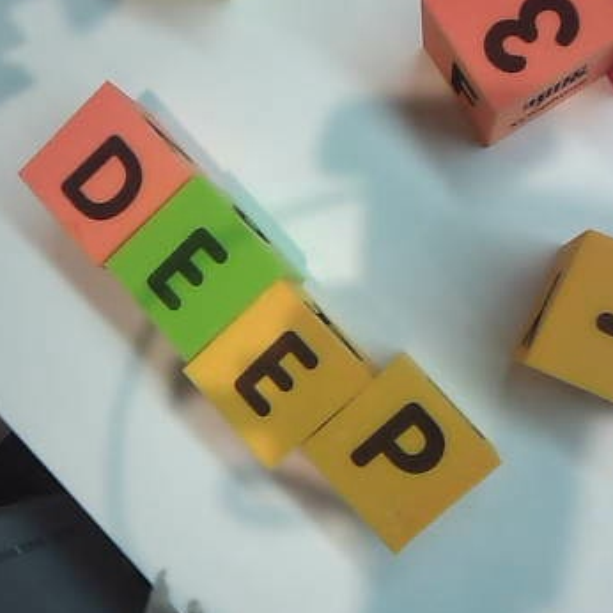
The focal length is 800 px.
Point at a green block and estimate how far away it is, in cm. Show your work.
Position in the image: (195, 263)
Endpoints: (147, 313), (251, 224)
Span in the image = √((251 - 147)² + (313 - 224)²) = 137 px
Actual span ≈ 5.1 cm
Depth = focal length · actual span / span in the image = 800 · 5.1 / 137 = 29.8 cm
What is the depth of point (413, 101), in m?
0.33
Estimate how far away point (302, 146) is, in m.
0.34
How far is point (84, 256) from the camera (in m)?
0.36
